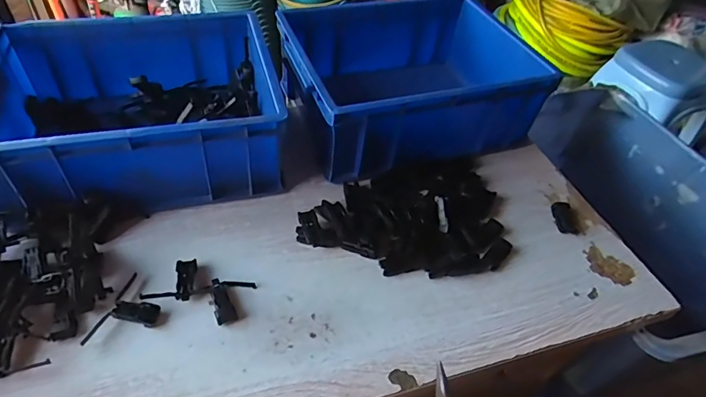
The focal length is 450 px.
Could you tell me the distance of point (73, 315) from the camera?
0.438 metres

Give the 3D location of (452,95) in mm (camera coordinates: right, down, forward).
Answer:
(120, -126, 553)

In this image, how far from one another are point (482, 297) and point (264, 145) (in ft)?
0.991

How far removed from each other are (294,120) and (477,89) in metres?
0.281

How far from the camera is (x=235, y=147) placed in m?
0.514

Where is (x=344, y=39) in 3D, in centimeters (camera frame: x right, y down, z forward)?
(-1.4, -25.9, 72.9)

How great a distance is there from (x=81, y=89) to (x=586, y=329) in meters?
0.731

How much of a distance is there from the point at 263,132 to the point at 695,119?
5.220 feet

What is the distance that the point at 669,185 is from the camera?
2.839 feet

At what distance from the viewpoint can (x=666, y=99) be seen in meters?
1.416

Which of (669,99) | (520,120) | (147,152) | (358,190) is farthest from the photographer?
(669,99)

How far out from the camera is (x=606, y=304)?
525 mm

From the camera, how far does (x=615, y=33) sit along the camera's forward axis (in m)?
1.647

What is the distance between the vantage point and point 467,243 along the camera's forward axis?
54.7 centimetres

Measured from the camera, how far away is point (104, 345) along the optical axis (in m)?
0.432

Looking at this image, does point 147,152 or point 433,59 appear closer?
point 147,152

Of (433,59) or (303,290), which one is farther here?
(433,59)

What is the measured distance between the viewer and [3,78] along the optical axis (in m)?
0.542

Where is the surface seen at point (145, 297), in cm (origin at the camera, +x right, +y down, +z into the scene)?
(-21.2, 10.1, 45.9)

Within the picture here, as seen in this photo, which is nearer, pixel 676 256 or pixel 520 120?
pixel 520 120

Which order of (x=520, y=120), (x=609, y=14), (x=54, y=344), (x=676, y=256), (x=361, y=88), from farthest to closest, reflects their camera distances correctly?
1. (x=609, y=14)
2. (x=676, y=256)
3. (x=361, y=88)
4. (x=520, y=120)
5. (x=54, y=344)

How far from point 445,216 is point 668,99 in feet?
4.125

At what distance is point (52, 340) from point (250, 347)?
0.611 feet
